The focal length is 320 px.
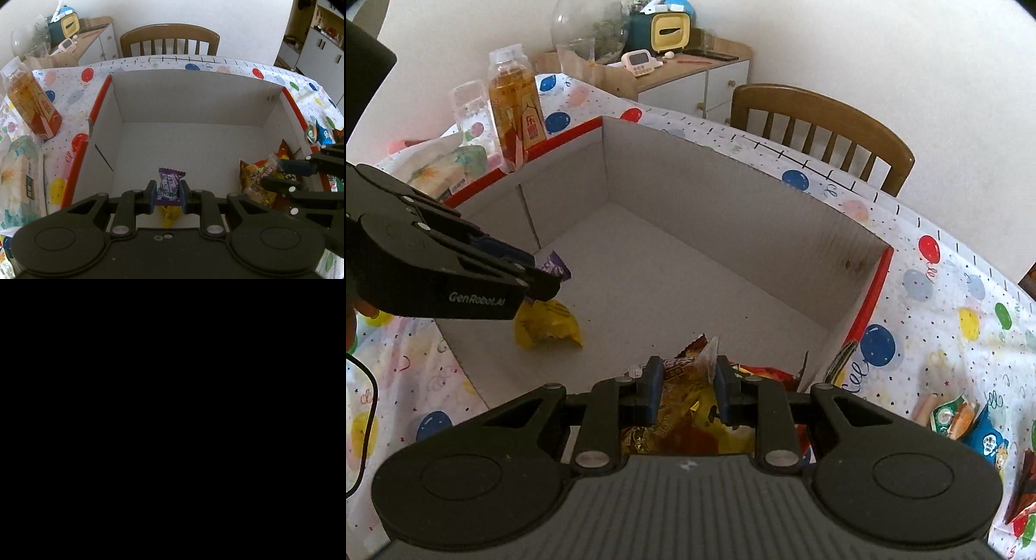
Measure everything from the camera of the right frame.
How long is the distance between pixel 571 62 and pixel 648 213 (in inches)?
16.67

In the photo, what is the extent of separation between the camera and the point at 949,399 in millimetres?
212

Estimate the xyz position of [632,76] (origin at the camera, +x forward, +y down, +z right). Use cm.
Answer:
(52.4, -41.0, -10.7)

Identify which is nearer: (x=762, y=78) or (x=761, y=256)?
(x=761, y=256)

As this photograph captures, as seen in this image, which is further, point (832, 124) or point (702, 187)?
point (832, 124)

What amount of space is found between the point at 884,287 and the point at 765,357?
16.4cm

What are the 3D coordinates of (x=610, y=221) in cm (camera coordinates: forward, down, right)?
(32.3, -6.8, -8.0)

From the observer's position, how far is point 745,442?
0.459ft

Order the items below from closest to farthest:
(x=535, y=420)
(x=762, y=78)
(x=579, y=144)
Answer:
(x=535, y=420)
(x=579, y=144)
(x=762, y=78)

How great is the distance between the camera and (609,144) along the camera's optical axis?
285 millimetres

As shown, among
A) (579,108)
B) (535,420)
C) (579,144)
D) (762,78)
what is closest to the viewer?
(535,420)

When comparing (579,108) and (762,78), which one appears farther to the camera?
(762,78)

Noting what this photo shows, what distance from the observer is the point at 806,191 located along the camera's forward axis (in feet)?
1.256

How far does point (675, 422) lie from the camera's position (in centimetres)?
15.5

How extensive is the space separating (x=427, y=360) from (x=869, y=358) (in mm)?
389

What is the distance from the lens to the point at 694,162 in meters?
0.242

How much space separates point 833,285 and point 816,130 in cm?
61.3

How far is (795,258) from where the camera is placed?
23.2cm

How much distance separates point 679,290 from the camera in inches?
10.75

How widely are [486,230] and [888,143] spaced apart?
2.342ft

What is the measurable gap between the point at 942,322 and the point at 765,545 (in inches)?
13.76

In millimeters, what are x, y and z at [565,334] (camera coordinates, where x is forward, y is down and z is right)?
(222, 34, -89)

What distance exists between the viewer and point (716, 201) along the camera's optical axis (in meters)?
0.251
